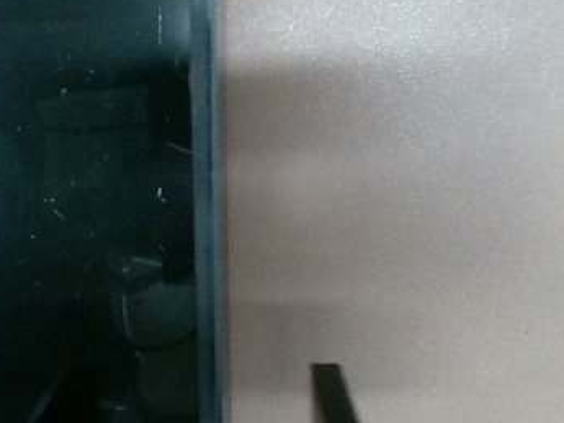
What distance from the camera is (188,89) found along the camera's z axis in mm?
193

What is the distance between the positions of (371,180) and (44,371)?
0.128 m

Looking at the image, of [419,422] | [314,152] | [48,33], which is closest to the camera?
[48,33]

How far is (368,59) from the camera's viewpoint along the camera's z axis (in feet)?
0.659

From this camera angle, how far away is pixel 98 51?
189 millimetres

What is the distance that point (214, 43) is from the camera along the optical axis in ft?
0.288

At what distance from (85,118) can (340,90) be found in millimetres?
82

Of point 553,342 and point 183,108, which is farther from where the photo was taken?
point 553,342

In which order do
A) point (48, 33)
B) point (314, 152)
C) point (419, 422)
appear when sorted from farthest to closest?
1. point (419, 422)
2. point (314, 152)
3. point (48, 33)

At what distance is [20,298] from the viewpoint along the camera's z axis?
20.9 cm

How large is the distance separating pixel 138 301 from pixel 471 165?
0.117 meters

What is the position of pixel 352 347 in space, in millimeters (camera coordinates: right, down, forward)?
(24, 46, 223)

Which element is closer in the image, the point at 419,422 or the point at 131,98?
the point at 131,98

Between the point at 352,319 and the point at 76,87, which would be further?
the point at 352,319

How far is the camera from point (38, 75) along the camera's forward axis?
0.191 metres

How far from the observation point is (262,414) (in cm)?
22.9

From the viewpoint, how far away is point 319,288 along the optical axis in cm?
21.8

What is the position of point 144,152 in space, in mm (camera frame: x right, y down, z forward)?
(-43, -19, 197)

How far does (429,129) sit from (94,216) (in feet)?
0.367

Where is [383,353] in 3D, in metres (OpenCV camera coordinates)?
(0.034, 0.048, 0.223)

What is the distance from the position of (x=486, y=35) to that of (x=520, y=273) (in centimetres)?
7.9

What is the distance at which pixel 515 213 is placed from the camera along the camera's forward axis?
21.1cm

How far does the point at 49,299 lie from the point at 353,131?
0.377ft
